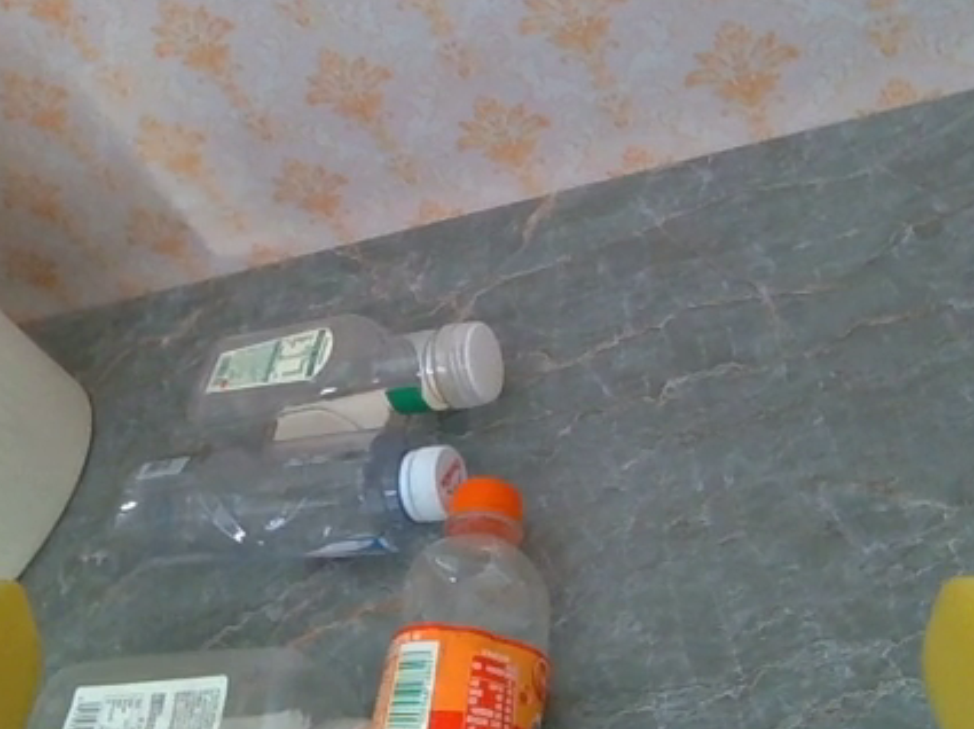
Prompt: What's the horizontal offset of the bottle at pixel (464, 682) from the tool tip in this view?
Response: Approximately 5 mm to the left.

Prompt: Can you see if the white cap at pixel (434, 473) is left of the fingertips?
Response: Yes

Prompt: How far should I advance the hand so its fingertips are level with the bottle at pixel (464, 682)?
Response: 142 mm forward.

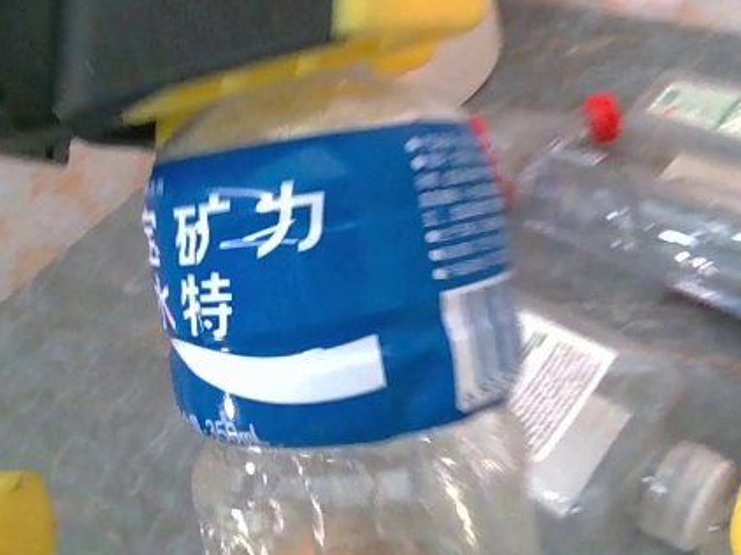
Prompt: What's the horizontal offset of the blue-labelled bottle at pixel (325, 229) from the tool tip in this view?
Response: Approximately 9 mm to the left.

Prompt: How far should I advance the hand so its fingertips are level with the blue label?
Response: 17 mm forward.

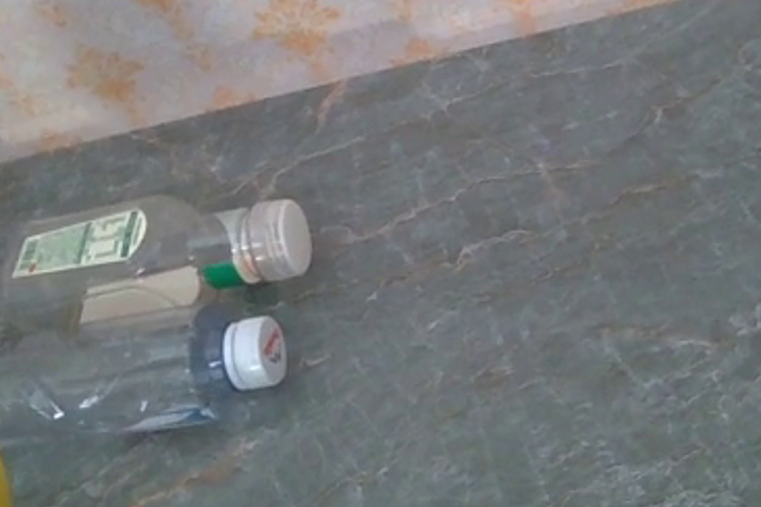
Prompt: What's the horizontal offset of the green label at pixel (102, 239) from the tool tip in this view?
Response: Approximately 156 mm to the left.

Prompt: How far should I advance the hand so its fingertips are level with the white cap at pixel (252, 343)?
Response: 226 mm forward.

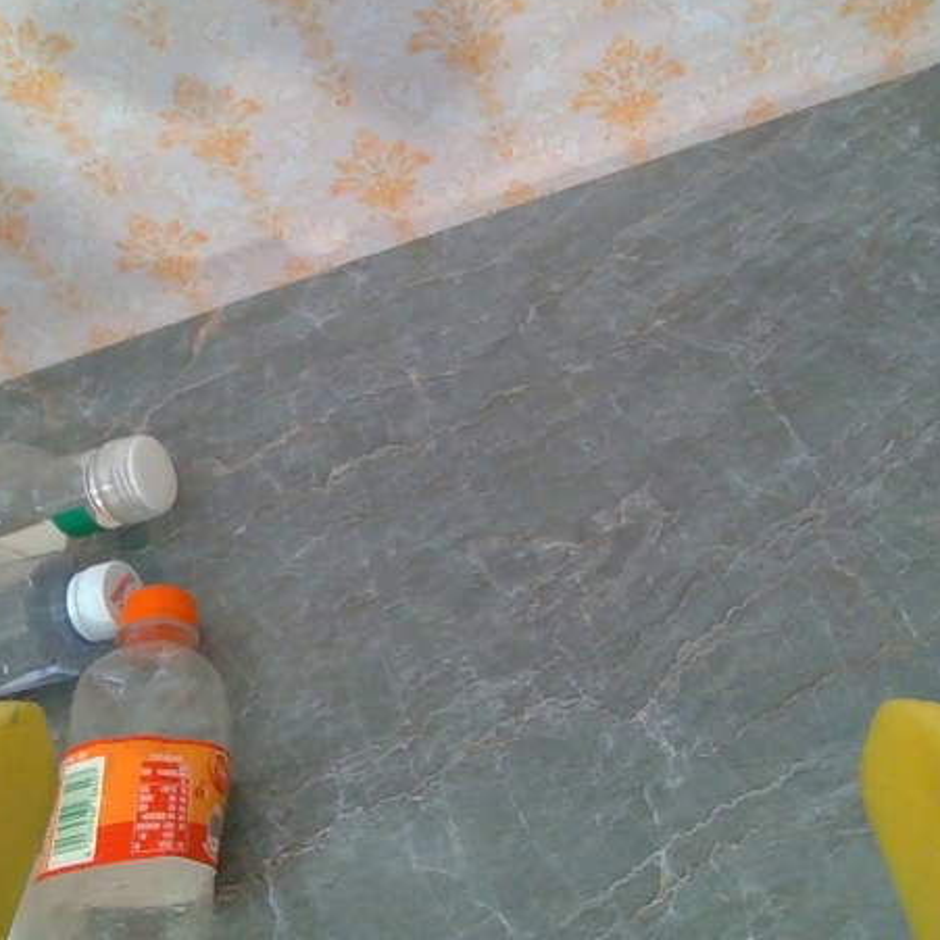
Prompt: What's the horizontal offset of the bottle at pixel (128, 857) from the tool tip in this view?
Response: Approximately 103 mm to the left.

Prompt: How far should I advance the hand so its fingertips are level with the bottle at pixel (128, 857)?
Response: 101 mm forward.

